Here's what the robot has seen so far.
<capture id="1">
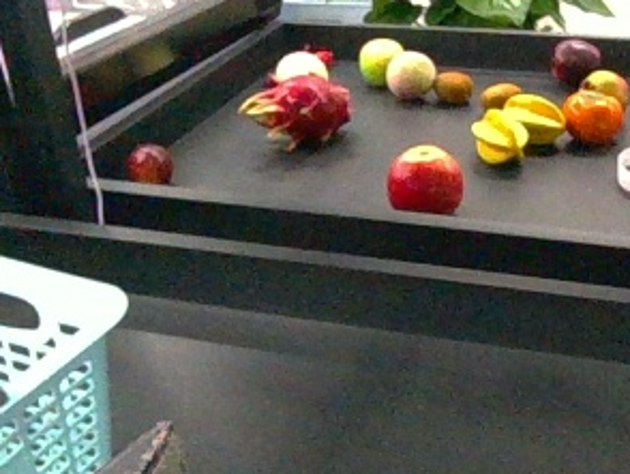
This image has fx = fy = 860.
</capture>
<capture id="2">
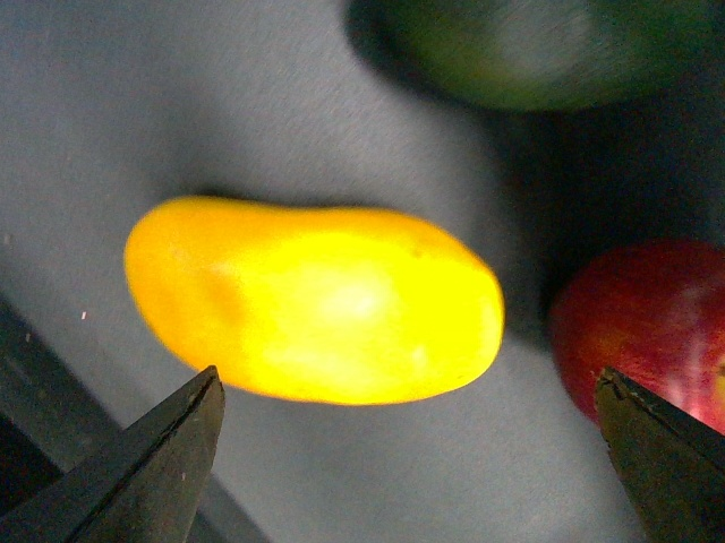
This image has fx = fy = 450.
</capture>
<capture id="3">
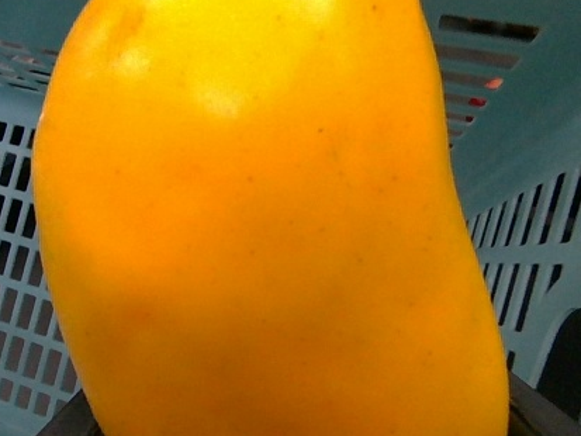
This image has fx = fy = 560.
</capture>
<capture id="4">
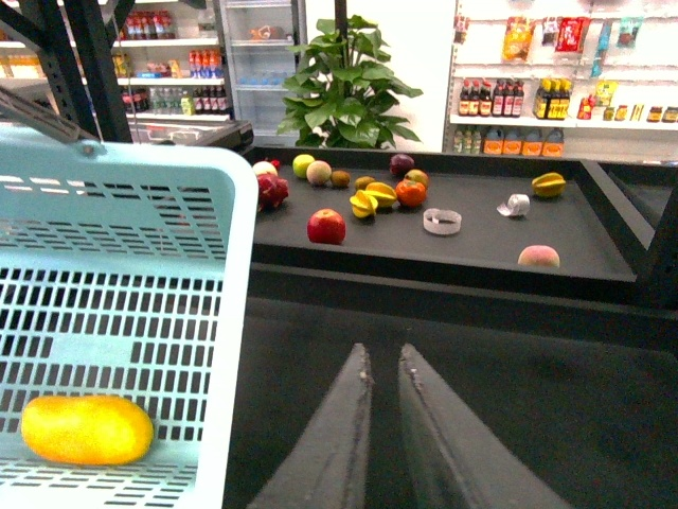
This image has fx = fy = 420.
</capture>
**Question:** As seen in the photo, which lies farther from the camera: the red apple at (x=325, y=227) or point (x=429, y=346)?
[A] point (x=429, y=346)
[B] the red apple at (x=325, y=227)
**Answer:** B

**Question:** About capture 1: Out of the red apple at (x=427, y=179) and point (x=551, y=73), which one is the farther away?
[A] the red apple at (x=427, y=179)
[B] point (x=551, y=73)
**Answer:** B

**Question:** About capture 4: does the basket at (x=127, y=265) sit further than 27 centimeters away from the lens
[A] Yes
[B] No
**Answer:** A

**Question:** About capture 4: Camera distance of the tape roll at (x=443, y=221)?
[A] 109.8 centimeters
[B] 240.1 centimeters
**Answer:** A

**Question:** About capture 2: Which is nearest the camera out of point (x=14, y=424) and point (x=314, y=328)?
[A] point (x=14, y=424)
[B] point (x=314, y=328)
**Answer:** B

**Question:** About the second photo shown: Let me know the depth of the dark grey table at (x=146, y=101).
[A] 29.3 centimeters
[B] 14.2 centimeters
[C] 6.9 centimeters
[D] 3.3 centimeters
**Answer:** B

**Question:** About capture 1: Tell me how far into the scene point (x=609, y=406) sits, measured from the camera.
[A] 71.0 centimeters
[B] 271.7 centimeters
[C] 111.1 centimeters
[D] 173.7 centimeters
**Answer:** A

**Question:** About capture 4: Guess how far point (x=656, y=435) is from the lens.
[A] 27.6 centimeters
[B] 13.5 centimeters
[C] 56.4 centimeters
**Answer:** C

